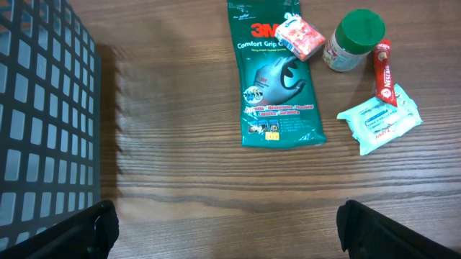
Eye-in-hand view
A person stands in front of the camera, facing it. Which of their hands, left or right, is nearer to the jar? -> Left
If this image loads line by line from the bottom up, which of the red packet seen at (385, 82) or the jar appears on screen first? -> The red packet
